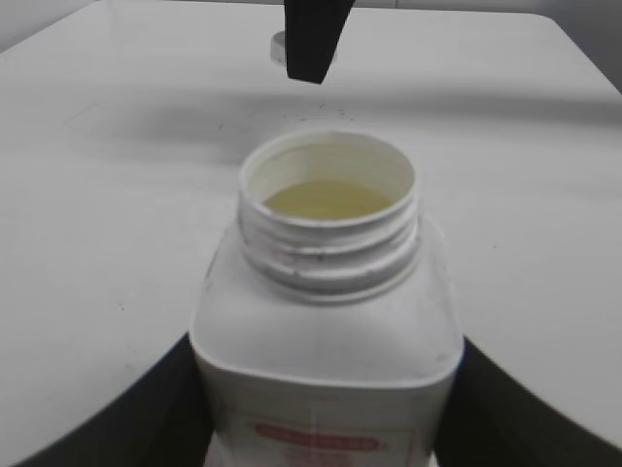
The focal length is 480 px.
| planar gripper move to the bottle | Right by 0.0 cm and up by 2.3 cm. |
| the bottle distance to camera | 9.0 cm. |
